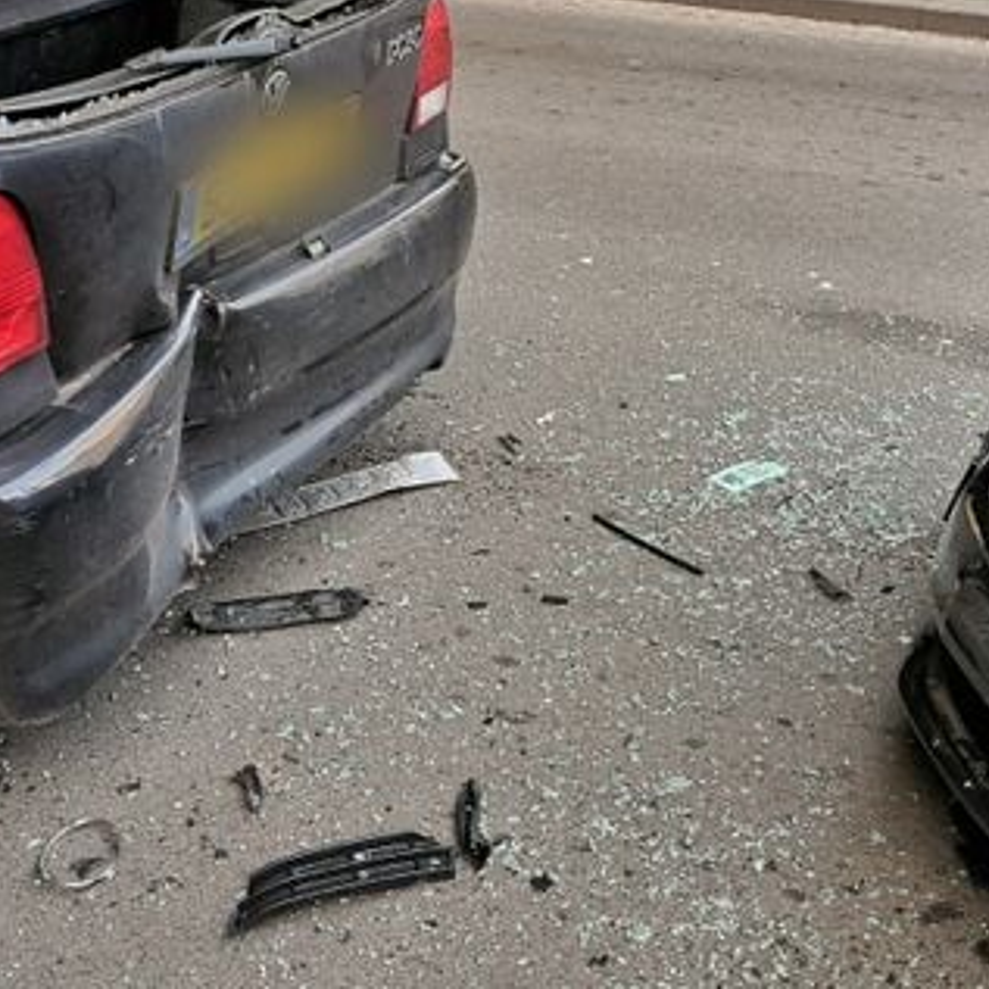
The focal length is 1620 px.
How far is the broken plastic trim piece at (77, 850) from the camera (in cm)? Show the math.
Endpoints: (32, 855), (122, 855)
True size ≈ 15.0 cm
Size in the image = 122 - 32 = 90 px
Distance from the camera = focal length · true size / size in the image = 1620 · 15.0 / 90 = 270.0 cm
